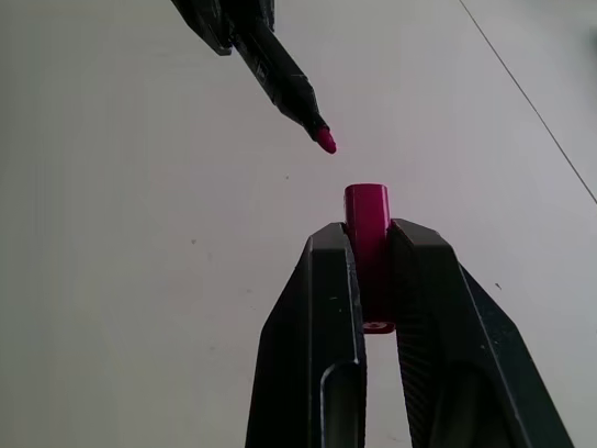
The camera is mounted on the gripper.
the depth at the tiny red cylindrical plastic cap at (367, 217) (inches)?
That's 3.8 inches.
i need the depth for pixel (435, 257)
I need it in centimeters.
The depth is 7.4 centimeters.
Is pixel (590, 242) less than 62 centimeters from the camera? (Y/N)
Y
